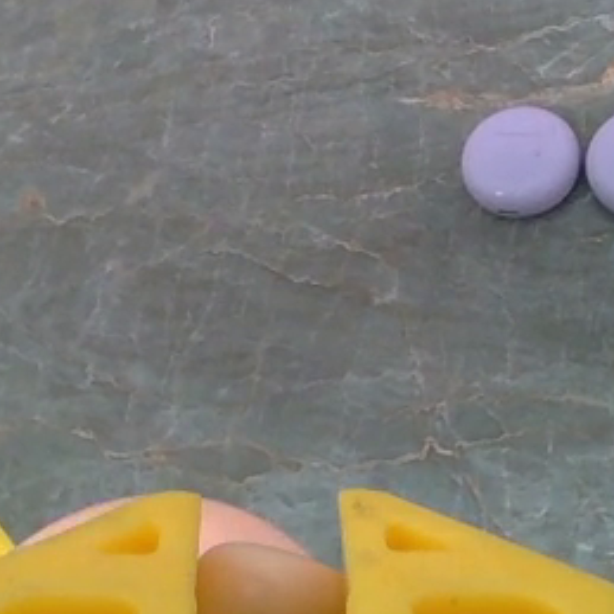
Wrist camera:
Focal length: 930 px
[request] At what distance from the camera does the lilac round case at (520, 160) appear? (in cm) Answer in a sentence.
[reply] The camera is 38.3 cm from the lilac round case at (520, 160).
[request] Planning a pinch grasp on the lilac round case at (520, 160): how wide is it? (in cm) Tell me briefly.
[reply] About 4.7 cm, judging by the image.
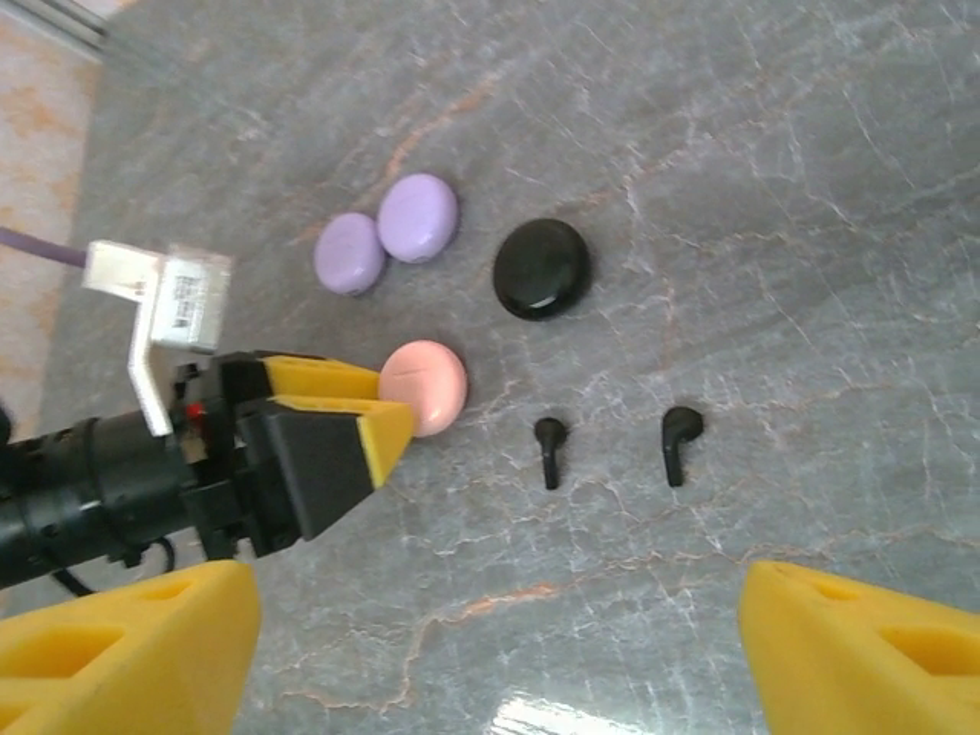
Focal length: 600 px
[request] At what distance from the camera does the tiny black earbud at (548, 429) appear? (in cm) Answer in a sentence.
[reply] The camera is 26.9 cm from the tiny black earbud at (548, 429).
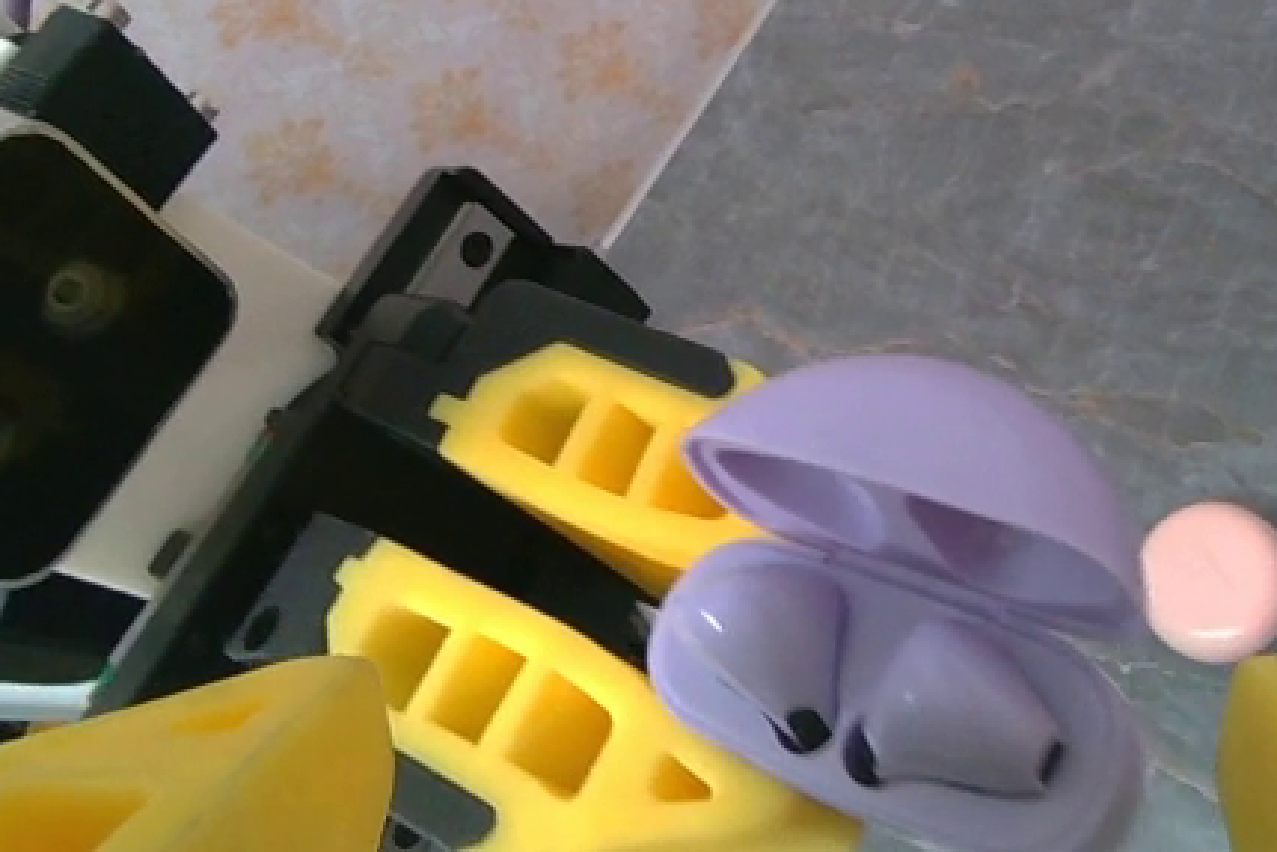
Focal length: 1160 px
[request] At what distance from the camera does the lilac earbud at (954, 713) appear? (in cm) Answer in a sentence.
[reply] The camera is 9.8 cm from the lilac earbud at (954, 713).
